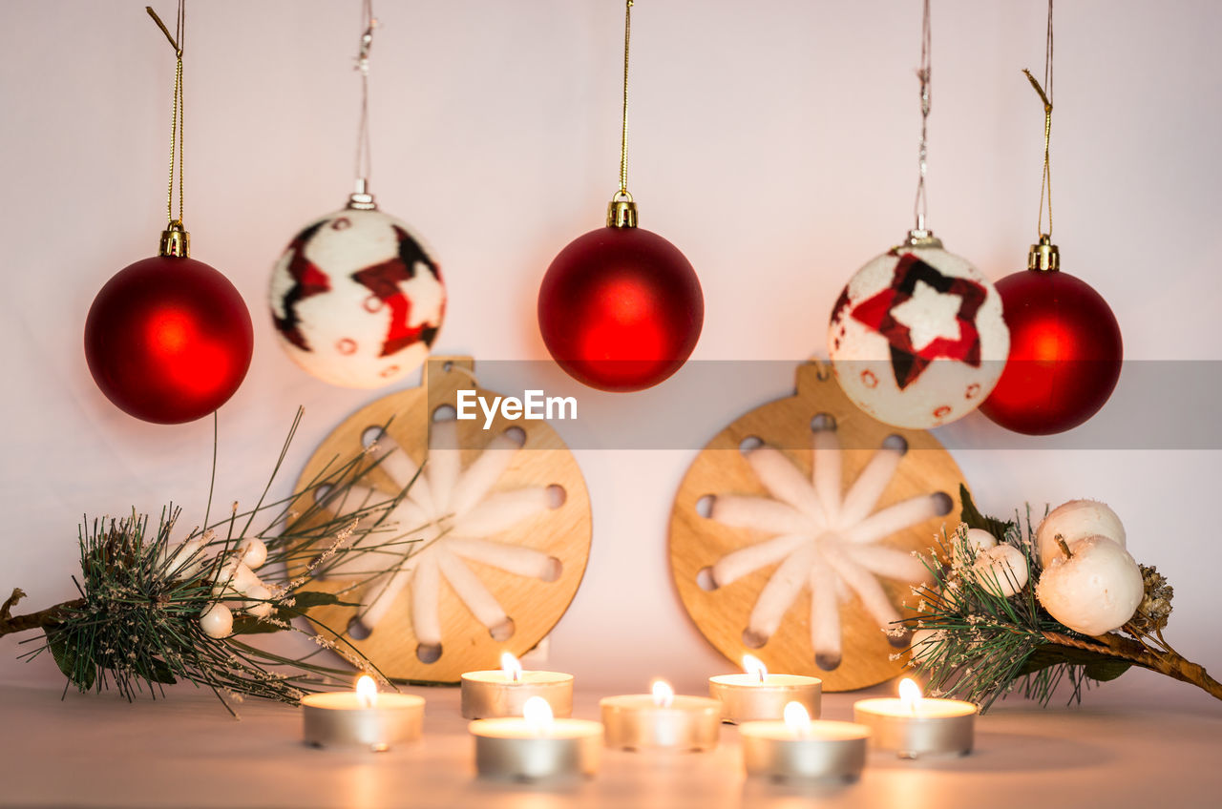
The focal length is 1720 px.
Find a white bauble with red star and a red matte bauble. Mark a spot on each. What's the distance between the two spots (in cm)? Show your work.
White bauble with red star: at (919, 336), depth ≈ 57.5 cm
Red matte bauble: at (169, 340), depth ≈ 61.3 cm
Difference across the image ≈ 26.0 cm
Depth difference = 61.3 - 57.5 = 3.8 cm
Total distance = sqrt(difference across the image^2 + depth difference^2) = sqrt(26.0^2 + 3.8^2) = 26.3 cm
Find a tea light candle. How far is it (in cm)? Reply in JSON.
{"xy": [803, 748], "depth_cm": 53.4}
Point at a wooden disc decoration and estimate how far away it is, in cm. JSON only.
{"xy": [811, 534], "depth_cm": 68.7}
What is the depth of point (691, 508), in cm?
69.4
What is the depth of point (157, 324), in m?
0.613
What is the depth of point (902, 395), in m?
0.582
